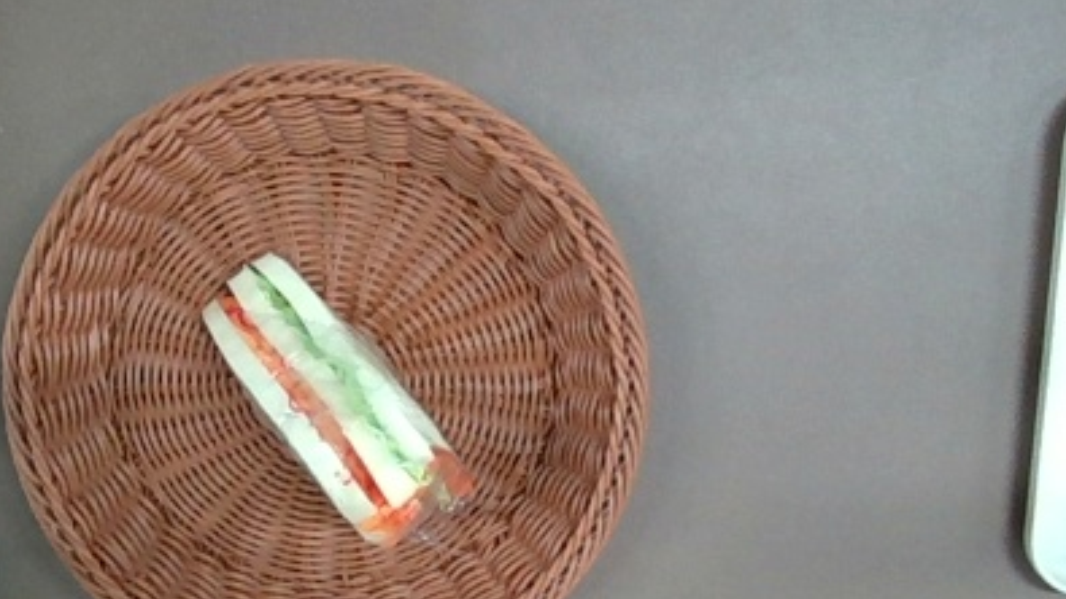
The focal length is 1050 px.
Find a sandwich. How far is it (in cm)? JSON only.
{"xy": [335, 406], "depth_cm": 43.5}
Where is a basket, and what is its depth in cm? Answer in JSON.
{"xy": [114, 549], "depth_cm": 50.4}
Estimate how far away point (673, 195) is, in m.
0.512
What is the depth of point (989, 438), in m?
0.537
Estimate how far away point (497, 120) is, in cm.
44.9
